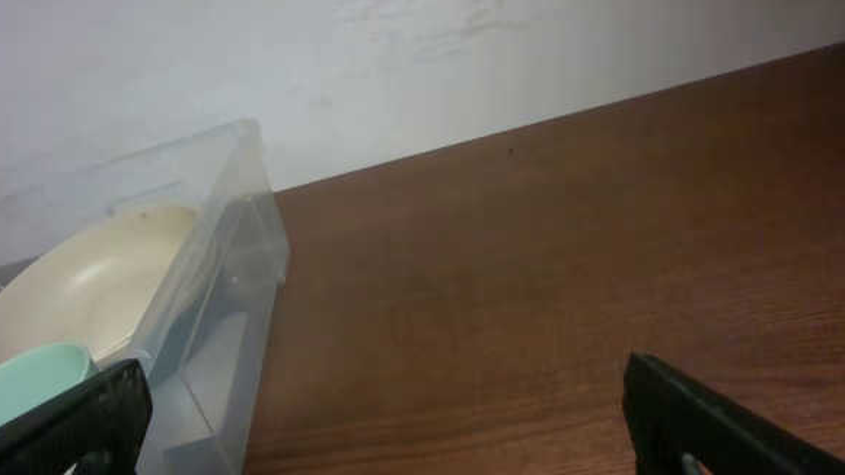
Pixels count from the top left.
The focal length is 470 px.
fingertip-to-green cup at pixel (53, 366) lateral offset (cm) = left 15.2
approach-axis distance from the jaw tips to the green cup at pixel (53, 366) (cm) = 9.8
